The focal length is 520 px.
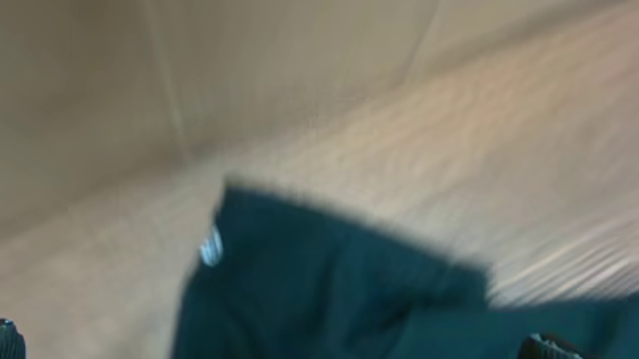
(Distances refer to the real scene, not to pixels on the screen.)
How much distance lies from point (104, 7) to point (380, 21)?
13.6cm

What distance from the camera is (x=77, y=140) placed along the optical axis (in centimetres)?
22.0

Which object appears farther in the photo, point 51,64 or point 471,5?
point 471,5

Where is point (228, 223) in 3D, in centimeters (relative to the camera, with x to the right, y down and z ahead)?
(-5.3, 2.5, 29.3)

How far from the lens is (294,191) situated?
0.305 metres

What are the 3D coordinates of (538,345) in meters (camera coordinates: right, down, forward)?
(0.038, 0.029, 0.093)

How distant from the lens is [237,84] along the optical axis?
0.241 meters

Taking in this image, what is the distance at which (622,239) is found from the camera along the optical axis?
30.8cm

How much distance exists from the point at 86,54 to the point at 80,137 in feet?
0.177

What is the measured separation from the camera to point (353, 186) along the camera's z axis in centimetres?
30.9

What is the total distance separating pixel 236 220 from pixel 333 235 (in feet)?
0.183

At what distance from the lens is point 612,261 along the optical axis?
301 millimetres

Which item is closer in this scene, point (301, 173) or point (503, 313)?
point (503, 313)

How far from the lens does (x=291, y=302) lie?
0.275 meters

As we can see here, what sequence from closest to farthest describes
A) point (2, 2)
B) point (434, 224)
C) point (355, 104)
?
point (2, 2)
point (434, 224)
point (355, 104)

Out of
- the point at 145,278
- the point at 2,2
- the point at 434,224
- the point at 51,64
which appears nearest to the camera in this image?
the point at 2,2

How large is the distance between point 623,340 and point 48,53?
302mm

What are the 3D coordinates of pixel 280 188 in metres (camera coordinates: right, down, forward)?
(-0.024, 0.005, 0.306)

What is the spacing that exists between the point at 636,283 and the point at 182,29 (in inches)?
10.73

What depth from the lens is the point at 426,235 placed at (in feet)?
0.983

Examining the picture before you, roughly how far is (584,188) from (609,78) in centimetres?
8.9

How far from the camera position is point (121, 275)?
0.907 ft

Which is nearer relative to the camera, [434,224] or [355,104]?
[434,224]
